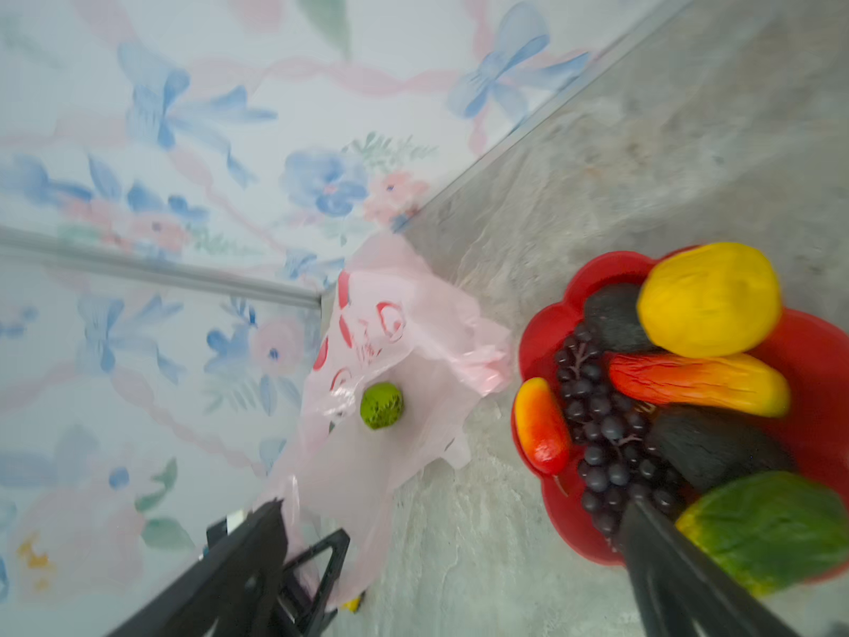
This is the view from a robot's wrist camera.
Operator: If someone crossed the yellow fruit seen at x=710, y=301 over to the gripper's opposite side, would it move right or left as seen by the camera?
A. right
B. left
Robot: B
Operator: Which half of the photo, right or left, would you crop off to get rid of the yellow fruit seen at x=710, y=301?
A. left
B. right
Robot: B
